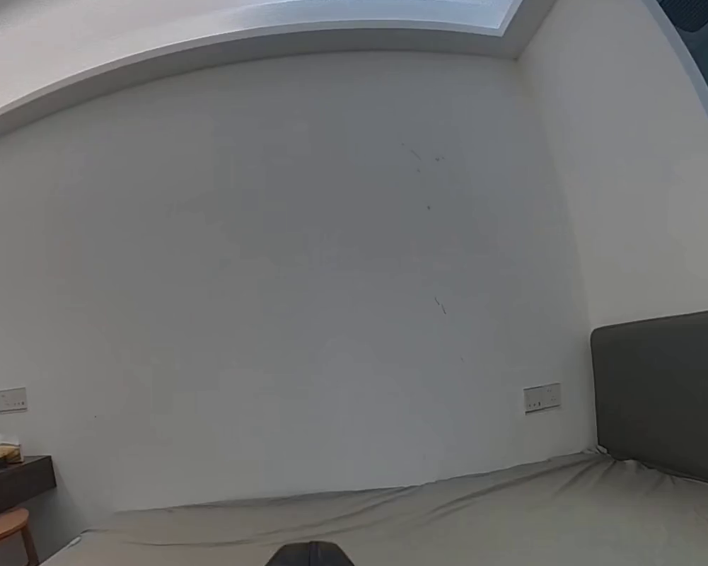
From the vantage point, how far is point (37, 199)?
4.697 feet

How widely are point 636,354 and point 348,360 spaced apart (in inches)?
41.70

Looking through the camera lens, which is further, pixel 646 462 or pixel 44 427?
pixel 44 427

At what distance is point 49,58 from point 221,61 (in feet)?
3.04

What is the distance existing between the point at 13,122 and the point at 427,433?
2.39 metres

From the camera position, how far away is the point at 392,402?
1.40 meters

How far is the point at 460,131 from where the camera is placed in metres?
1.68

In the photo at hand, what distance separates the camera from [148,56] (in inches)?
57.66

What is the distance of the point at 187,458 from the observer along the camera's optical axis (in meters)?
1.28

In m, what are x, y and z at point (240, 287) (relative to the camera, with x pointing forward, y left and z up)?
(1.434, 0.413, -0.009)

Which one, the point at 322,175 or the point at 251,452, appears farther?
the point at 322,175

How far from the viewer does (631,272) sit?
1306 mm

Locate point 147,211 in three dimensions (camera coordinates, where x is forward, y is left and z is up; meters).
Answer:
(1.465, 0.807, 0.316)

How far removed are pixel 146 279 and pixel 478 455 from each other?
4.718 ft

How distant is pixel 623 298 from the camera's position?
53.47 inches

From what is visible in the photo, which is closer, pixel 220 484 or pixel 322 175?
pixel 220 484

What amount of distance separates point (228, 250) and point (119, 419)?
30.40 inches

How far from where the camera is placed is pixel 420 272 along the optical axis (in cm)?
151.6

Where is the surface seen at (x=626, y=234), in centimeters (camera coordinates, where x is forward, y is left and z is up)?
(132.4, -102.7, 23.3)

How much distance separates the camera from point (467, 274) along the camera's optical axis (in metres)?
1.53

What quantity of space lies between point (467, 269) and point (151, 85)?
161.0 cm
